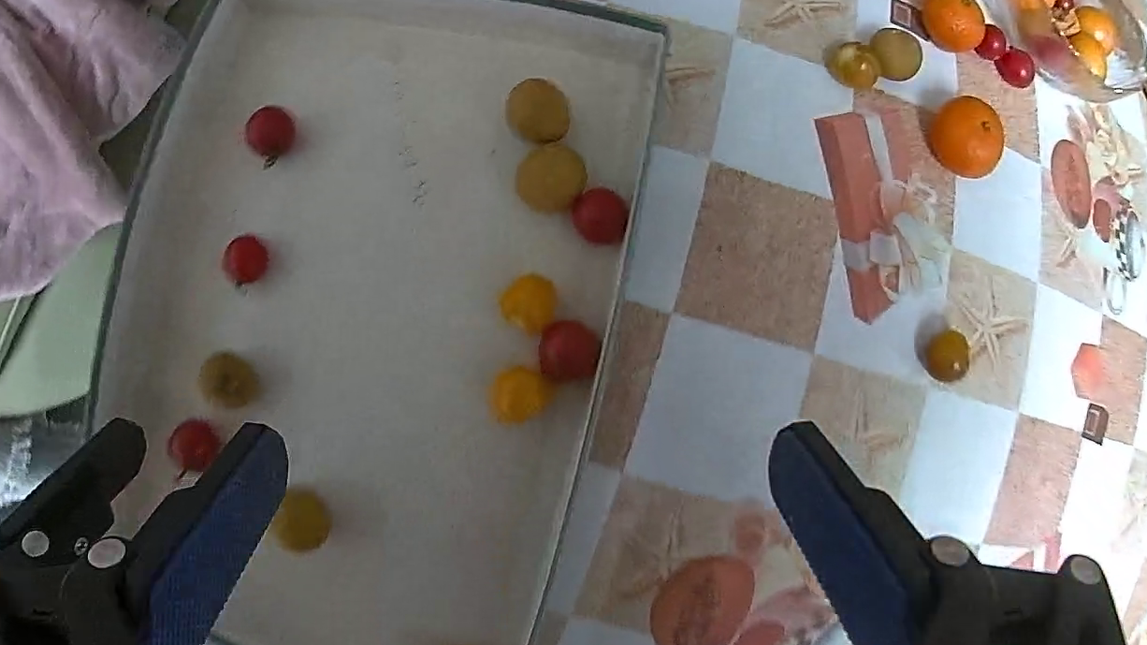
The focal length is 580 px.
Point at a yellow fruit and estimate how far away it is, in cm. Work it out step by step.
Pixel: (521, 392)
Edge pixels: (489, 395), (552, 395)
Span in pixels = 552 - 489 = 63 px
Actual span ≈ 2.3 cm
Depth = focal length · actual span / span in pixels = 580 · 2.3 / 63 = 21.2 cm
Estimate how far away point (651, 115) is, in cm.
20.7
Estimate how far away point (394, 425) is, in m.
0.220
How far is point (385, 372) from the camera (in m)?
0.223
